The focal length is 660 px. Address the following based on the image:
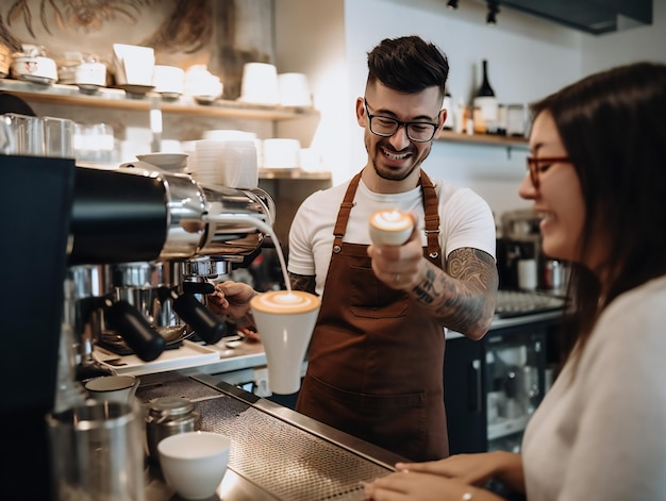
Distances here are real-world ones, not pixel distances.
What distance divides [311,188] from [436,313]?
7.05 feet

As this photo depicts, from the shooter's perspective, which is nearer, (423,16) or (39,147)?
(39,147)

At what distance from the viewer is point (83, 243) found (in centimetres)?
98

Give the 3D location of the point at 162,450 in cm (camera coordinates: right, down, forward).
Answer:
(-27, 32, 105)

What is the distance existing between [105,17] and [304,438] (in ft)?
7.94

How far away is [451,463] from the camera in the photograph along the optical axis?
1.11 m

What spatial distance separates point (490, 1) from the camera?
3.34 metres

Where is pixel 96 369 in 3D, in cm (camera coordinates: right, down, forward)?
(-60, 30, 167)

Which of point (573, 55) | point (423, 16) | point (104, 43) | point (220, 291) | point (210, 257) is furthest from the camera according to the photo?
point (573, 55)

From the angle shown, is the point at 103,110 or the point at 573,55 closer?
the point at 103,110

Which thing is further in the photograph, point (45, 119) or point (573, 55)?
point (573, 55)

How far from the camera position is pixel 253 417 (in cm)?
142

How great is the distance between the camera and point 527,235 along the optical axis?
4.21 metres

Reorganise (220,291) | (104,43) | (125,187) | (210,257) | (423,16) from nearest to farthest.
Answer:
(125,187) → (210,257) → (220,291) → (104,43) → (423,16)

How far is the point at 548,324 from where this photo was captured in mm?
3605

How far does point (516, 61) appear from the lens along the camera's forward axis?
4.26 meters

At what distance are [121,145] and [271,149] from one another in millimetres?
696

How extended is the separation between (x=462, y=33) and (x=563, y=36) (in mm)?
1093

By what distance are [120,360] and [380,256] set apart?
1.44m

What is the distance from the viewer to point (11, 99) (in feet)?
8.13

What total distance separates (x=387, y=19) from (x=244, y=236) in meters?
2.55

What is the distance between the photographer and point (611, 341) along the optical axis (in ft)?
2.82

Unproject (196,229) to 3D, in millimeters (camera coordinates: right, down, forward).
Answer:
(-228, -35, 1099)
